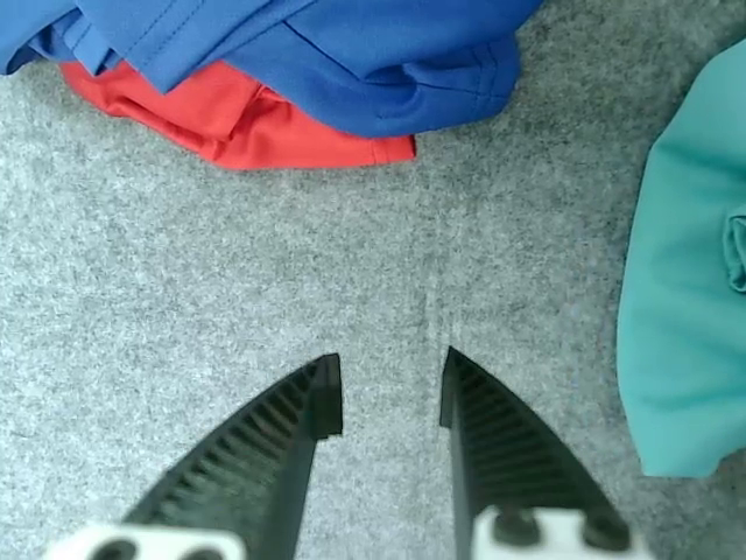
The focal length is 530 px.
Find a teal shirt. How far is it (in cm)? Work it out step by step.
Pixel: (688, 291)
Edges: (681, 105), (681, 476)
Apparent size = 476 - 105 = 371 px
Physical size: about 15.2 cm
Depth = focal length * physical size / apparent size = 530 * 15.2 / 371 = 21.7 cm
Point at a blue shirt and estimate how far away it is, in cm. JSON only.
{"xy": [328, 48], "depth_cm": 17.6}
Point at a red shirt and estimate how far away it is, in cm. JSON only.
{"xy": [257, 128], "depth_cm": 22.1}
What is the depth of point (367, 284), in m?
0.241
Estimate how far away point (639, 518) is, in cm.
24.9
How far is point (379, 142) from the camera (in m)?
0.220
